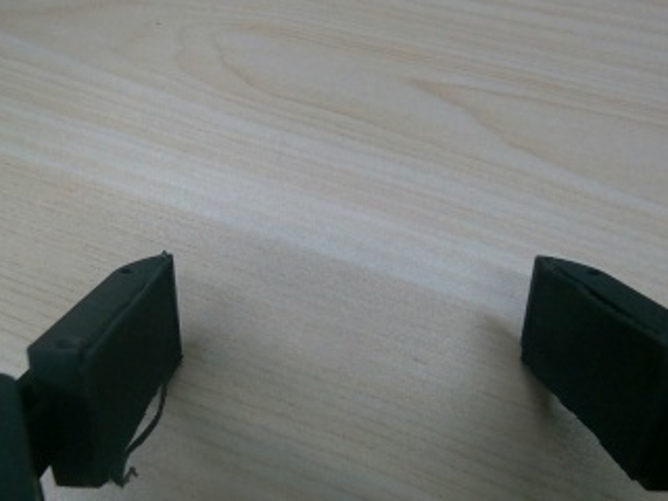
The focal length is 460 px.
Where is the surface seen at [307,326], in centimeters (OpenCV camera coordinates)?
(-0.6, 1.8, 10.6)

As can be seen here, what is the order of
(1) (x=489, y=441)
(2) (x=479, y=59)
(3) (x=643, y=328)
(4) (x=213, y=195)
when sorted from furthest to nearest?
(2) (x=479, y=59)
(4) (x=213, y=195)
(1) (x=489, y=441)
(3) (x=643, y=328)

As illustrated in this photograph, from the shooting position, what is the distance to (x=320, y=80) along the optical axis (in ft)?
0.482

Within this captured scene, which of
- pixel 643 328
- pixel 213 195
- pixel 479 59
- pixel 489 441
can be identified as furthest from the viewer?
pixel 479 59

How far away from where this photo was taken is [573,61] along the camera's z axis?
6.10 inches

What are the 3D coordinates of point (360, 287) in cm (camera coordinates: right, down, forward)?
(0.6, 0.9, 11.2)

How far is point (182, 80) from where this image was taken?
0.145 metres

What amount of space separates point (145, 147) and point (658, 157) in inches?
5.89

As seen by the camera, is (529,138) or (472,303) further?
(529,138)

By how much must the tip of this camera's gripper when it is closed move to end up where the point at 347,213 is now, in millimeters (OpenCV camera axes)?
(1, -16, 9)

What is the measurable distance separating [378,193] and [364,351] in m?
0.045

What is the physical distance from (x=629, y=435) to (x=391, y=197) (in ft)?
0.249

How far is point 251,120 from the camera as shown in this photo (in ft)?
0.450

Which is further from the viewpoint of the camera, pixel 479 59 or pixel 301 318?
pixel 479 59

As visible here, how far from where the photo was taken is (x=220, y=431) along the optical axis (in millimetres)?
94

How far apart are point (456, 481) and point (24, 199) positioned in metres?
0.129

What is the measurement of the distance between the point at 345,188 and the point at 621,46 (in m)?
0.114

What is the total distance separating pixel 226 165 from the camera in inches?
5.05

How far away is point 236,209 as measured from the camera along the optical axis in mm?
121

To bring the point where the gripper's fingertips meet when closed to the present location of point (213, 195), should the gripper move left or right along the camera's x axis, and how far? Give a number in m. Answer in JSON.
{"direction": "left", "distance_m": 0.036}

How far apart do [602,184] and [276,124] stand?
0.311ft

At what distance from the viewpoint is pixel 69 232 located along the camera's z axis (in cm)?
11.6

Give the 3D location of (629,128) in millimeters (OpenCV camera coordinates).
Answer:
(89, -37, 141)

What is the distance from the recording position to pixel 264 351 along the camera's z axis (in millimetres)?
103

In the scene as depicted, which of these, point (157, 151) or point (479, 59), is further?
point (479, 59)

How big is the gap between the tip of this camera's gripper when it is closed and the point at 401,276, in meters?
0.014

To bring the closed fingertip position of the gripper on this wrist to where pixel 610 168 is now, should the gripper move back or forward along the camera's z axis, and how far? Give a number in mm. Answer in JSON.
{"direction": "forward", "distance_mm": 21}
